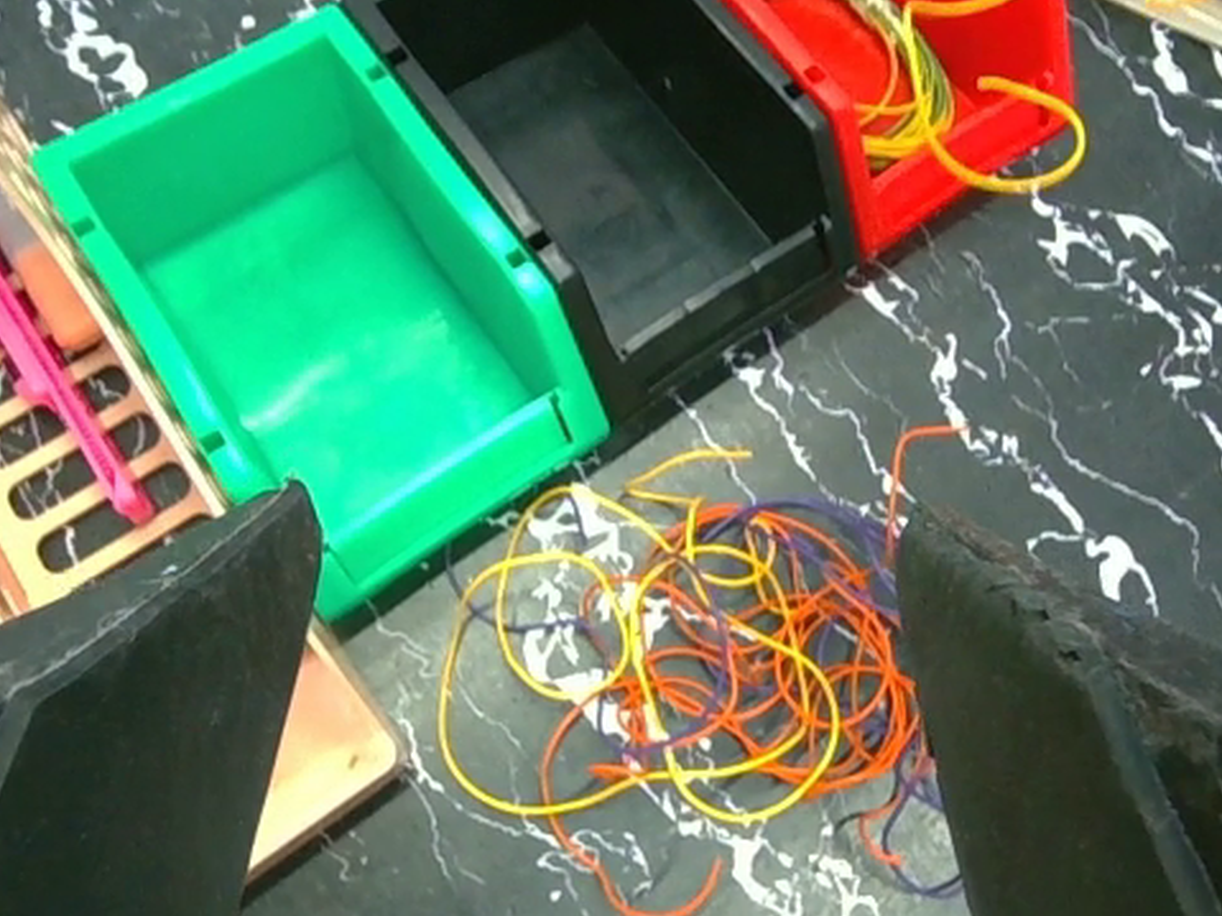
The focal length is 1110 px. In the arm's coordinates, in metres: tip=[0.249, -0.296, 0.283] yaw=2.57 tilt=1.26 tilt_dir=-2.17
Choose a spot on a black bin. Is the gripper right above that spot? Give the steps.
Black bin: pixel (639, 136)
Going straight down, the gripper lands at: (543, 701)
Error right in the image: about 0.035 m
Error up in the image: about 0.235 m
Image right, in the arm's axes = (cos(yaw), sin(yaw)) = (cos(2.57), sin(2.57)) = (-0.841, 0.541)
Image up, in the arm's axes = (-sin(yaw), cos(yaw)) = (-0.541, -0.841)
Move = error right * image right + error up * image up = 0.035 * (-0.841, 0.541) + 0.235 * (-0.541, -0.841) = (-0.157, -0.179) m
Goal = tip + move = (0.249, -0.296) + (-0.157, -0.179) = (0.092, -0.475) m
Distance to move = sqrt((-0.157)^2 + (-0.179)^2) = 0.238 m
Lined up (within 0.02 m)? 0.238 >= 0.02, so no
